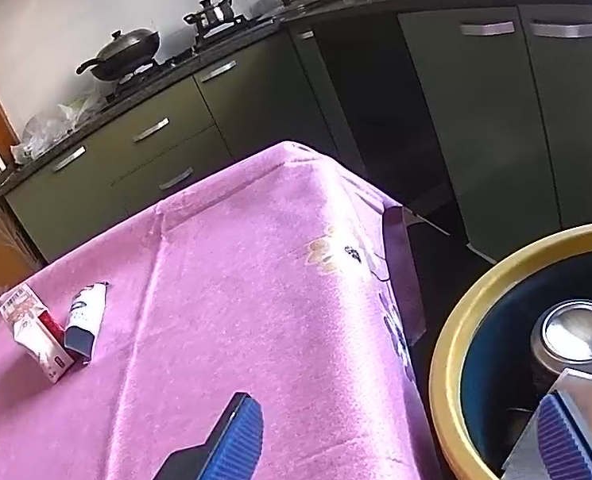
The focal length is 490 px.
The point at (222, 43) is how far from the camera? 174.0 cm.
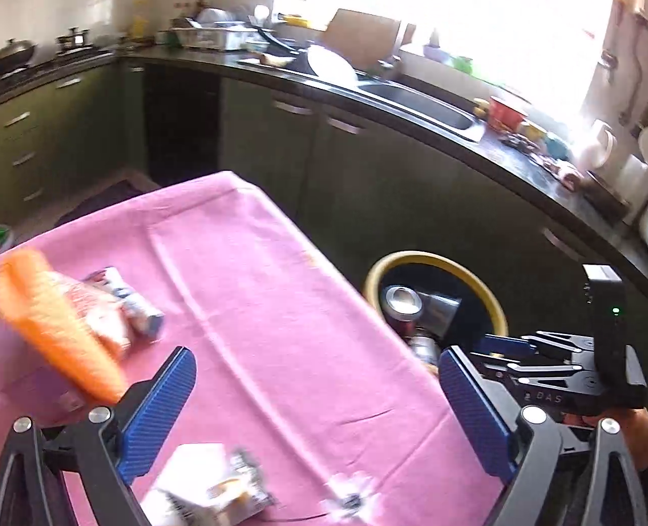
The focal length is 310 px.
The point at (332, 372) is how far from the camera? 26.6 cm.
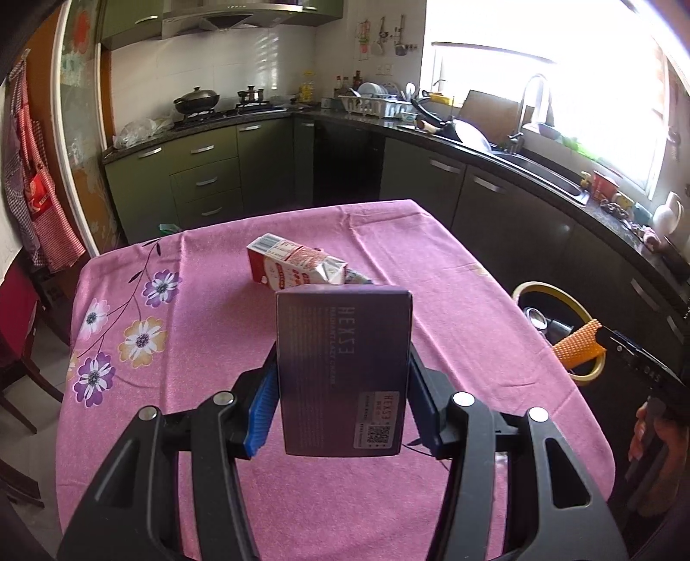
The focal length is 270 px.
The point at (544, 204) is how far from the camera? 56.6 cm.
